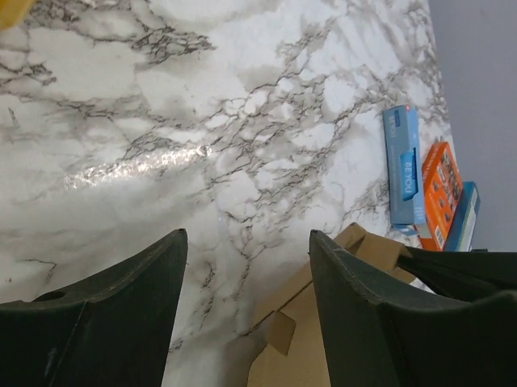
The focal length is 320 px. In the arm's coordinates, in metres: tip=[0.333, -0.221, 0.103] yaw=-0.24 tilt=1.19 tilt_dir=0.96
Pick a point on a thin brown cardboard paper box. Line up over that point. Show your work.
Thin brown cardboard paper box: at (292, 360)
Where the gripper would land: (166, 241)
Error right in the image ≈ 0.061 m
Error up in the image ≈ -0.075 m
Image right, in the arm's axes = (cos(yaw), sin(yaw)) = (cos(-0.24), sin(-0.24)) = (0.971, -0.238)
Image up, in the arm's axes = (-sin(yaw), cos(yaw)) = (0.238, 0.971)
Move = error right × image right + error up × image up = 0.061 × (0.971, -0.238) + (-0.075) × (0.238, 0.971) = (0.041, -0.087) m
Goal = tip + move = (0.333, -0.221) + (0.041, -0.087) = (0.374, -0.308) m
Length of the move = √(0.041² + (-0.087)²) = 0.096 m
Lined up before the move (within 0.02 m)? 0.096 ≥ 0.02, so no
